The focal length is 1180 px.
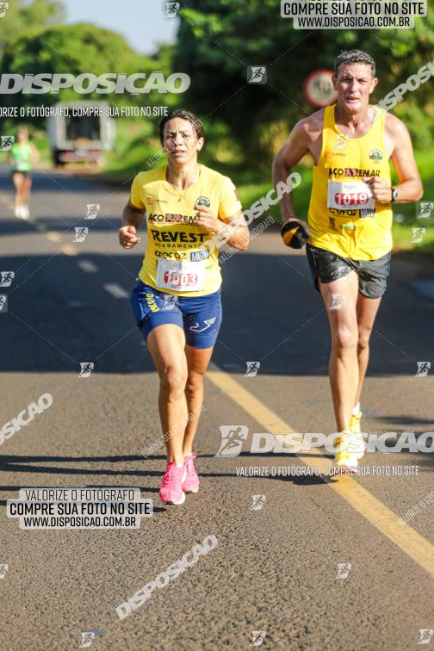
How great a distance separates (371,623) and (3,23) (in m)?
33.9

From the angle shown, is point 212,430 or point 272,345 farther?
point 272,345

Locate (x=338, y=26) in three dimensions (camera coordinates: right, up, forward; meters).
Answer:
(2.63, 6.46, 25.60)

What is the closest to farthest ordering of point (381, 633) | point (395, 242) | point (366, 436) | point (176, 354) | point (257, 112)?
point (381, 633) → point (176, 354) → point (366, 436) → point (395, 242) → point (257, 112)

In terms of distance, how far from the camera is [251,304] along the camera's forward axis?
13689 millimetres

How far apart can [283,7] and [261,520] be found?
2214 centimetres

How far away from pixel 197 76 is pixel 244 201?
790 cm

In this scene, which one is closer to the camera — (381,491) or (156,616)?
(156,616)

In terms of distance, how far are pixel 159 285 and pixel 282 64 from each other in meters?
25.6

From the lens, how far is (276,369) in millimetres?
9719

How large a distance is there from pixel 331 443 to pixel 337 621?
282cm

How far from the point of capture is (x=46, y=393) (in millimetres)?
9105

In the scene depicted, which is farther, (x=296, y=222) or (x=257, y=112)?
(x=257, y=112)

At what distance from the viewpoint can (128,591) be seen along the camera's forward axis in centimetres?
509

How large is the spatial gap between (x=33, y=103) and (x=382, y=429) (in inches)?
2573

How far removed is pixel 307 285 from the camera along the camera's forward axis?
50.8ft

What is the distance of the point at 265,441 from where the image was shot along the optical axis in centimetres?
753

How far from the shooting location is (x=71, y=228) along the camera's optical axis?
26076 millimetres

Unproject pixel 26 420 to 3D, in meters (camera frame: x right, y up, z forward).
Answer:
(-1.34, -0.67, 8.30)

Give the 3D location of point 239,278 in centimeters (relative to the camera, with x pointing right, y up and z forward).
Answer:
(32, 65, 1638)

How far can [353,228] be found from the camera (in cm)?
680

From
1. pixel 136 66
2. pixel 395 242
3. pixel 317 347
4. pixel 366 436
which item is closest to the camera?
pixel 366 436

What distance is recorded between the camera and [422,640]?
4.50 m
